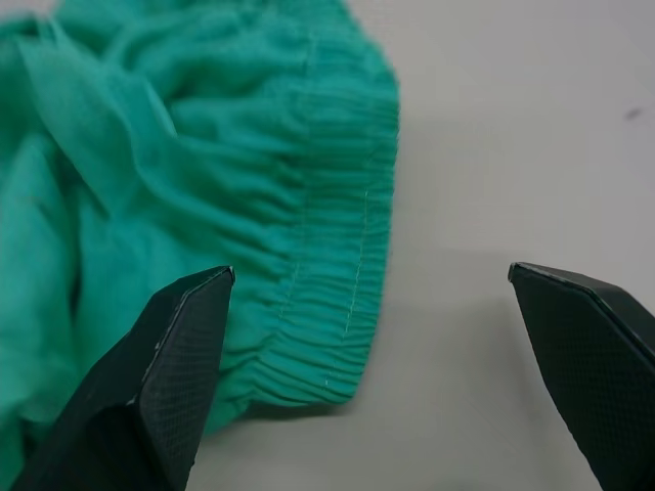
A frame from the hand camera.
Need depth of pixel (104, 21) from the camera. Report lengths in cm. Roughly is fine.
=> It's roughly 12 cm from the lens.
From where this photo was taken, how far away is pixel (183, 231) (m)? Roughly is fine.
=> Somewhere near 0.11 m.
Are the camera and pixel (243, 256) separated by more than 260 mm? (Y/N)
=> N
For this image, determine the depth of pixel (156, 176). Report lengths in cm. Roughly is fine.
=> 11 cm, roughly.
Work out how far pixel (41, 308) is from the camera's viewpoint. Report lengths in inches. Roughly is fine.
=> Roughly 4 in.
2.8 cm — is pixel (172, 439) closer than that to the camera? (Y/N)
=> N
